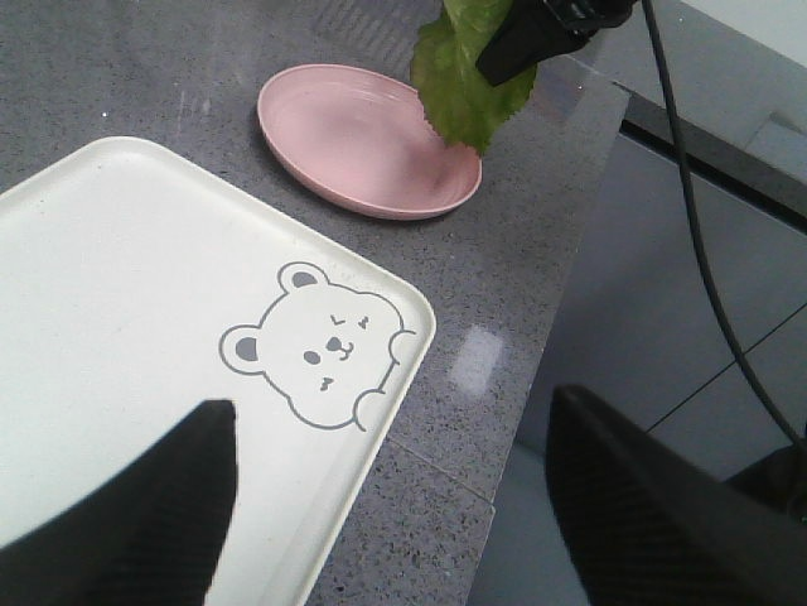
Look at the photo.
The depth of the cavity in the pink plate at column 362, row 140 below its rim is 2.1 centimeters.
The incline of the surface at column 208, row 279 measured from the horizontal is 1 degree.
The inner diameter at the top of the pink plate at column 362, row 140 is 18.3 centimeters.
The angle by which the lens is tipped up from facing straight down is 45 degrees.
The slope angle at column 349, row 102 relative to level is 15 degrees.
